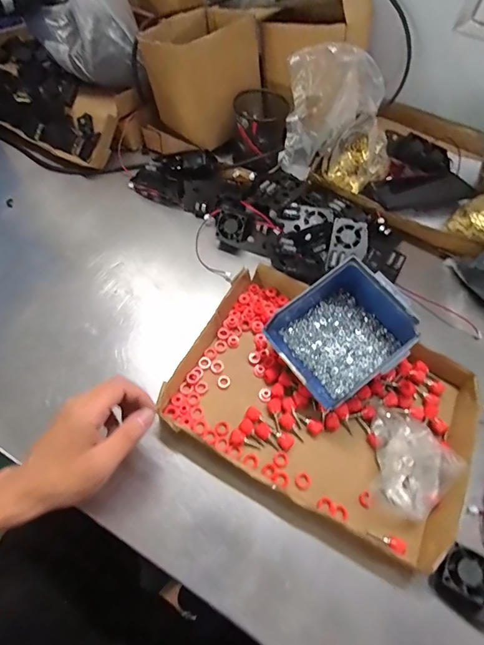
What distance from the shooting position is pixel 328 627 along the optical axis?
34.0 cm

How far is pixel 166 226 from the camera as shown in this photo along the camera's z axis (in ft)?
1.889

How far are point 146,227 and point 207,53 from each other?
0.257 metres

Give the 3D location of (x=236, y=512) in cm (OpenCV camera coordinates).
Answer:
(-0.5, 19.6, 38.1)

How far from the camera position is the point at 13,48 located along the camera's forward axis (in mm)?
661

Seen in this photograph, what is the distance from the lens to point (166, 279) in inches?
21.04

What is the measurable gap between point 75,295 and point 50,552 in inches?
14.02

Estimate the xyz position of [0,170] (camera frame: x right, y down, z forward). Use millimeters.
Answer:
(-409, -258, 627)

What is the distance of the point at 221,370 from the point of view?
1.491 feet

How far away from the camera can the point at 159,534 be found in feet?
1.213

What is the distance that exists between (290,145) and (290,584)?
22.38 inches

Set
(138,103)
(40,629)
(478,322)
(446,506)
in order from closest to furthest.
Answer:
1. (446,506)
2. (40,629)
3. (478,322)
4. (138,103)

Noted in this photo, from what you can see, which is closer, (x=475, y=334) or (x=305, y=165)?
(x=475, y=334)

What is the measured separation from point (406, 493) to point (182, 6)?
2.565 feet

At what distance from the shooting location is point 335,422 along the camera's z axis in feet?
1.390

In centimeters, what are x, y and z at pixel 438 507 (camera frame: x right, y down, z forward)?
(20.3, 19.1, 38.1)

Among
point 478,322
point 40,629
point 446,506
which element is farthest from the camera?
point 478,322

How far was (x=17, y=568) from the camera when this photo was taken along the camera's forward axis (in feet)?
1.651

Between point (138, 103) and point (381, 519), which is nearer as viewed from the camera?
point (381, 519)

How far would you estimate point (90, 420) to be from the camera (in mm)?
322

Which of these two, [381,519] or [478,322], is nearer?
[381,519]

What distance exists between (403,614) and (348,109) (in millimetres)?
647

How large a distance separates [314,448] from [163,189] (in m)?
0.443
